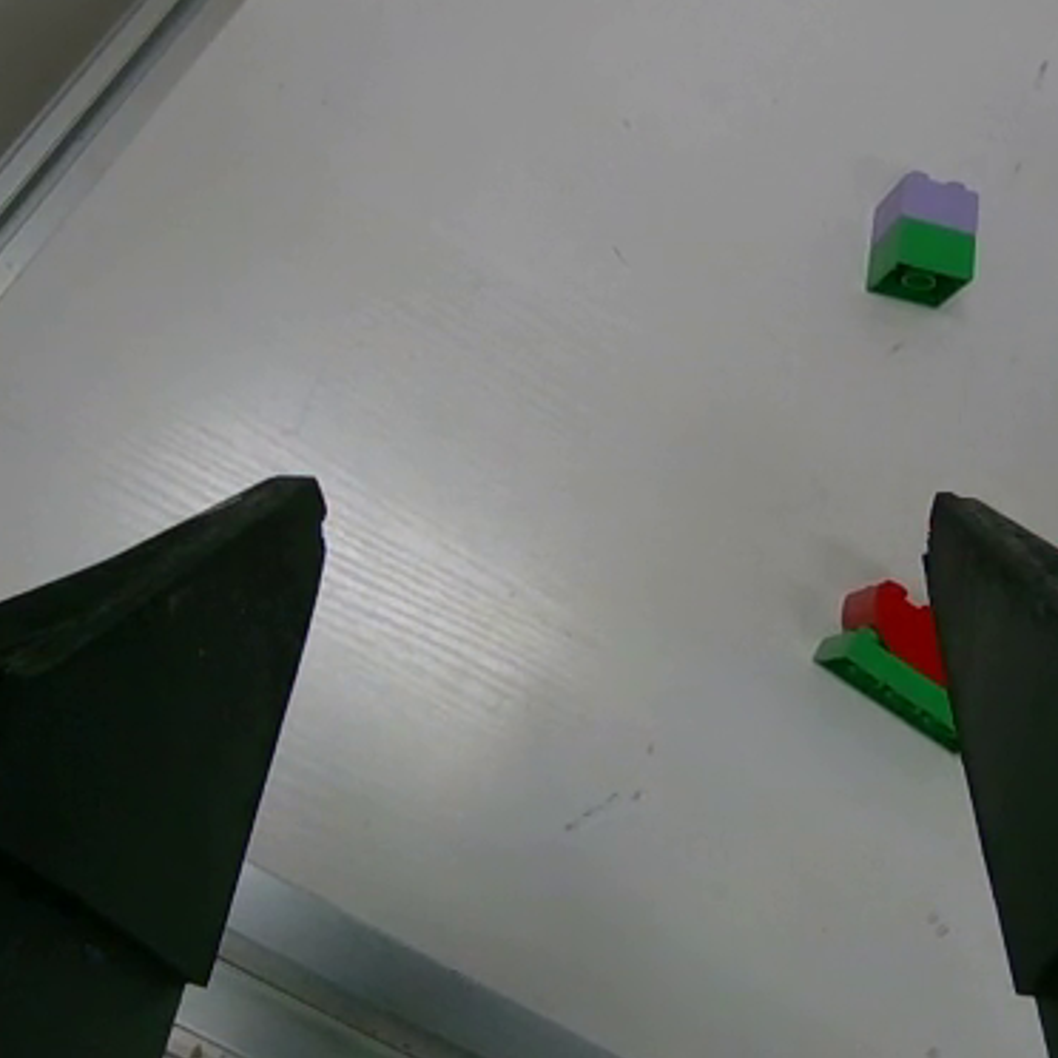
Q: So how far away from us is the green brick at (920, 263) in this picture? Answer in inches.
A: Approximately 16.6 in.
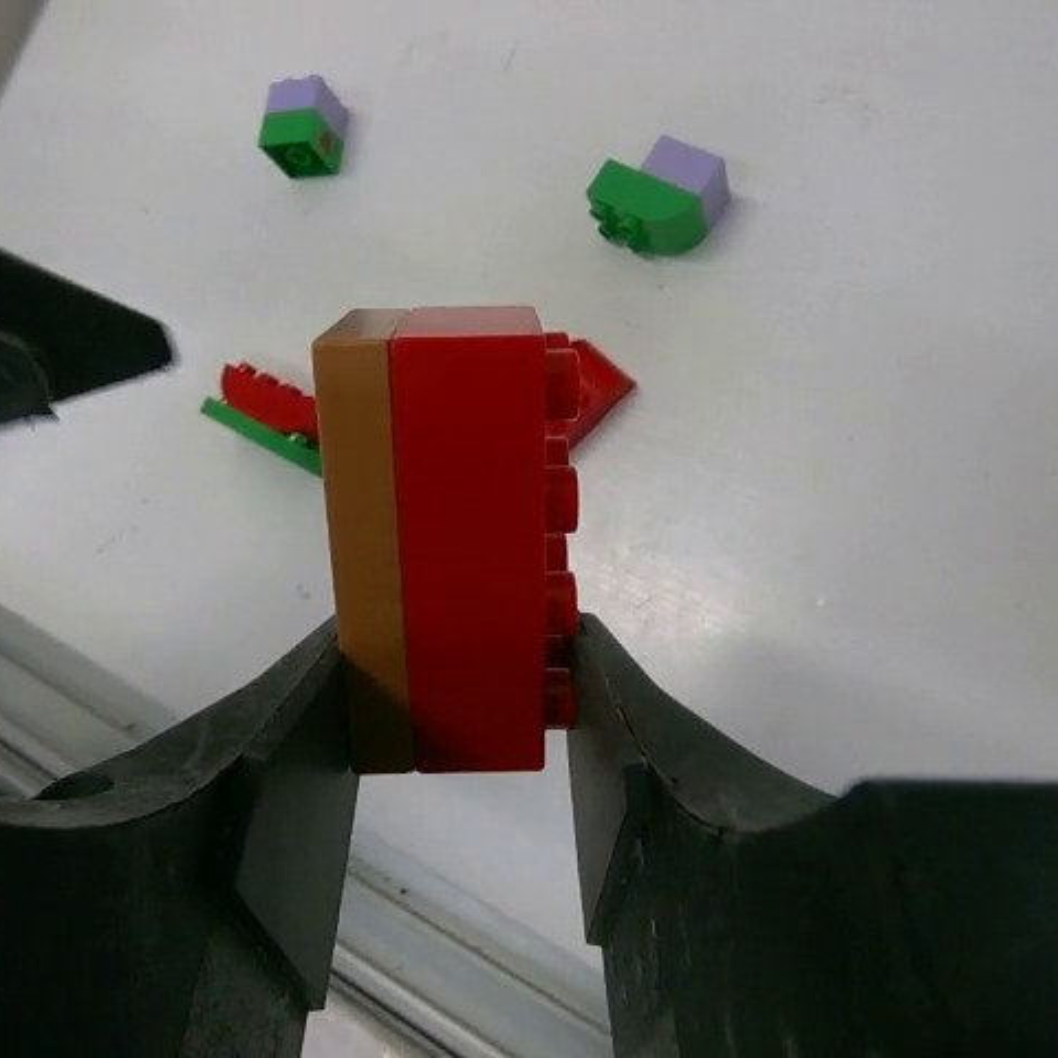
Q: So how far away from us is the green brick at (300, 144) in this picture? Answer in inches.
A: Approximately 17.7 in.
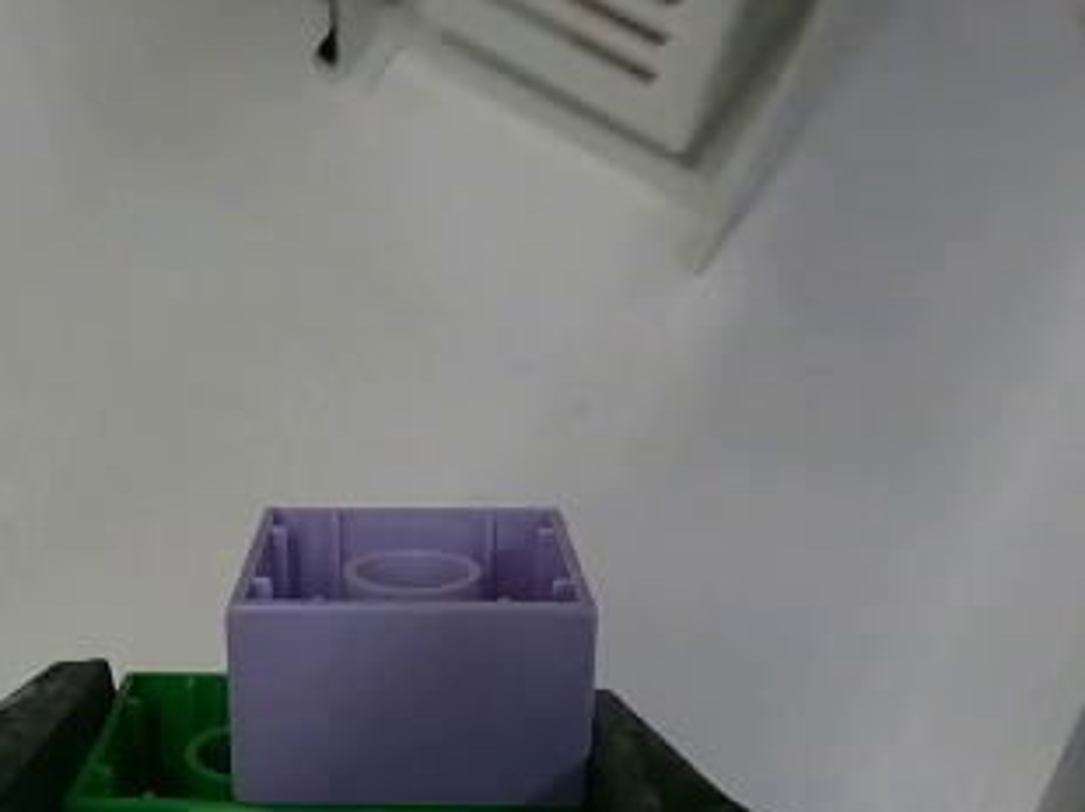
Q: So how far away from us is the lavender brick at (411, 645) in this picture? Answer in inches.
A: Approximately 4.6 in.
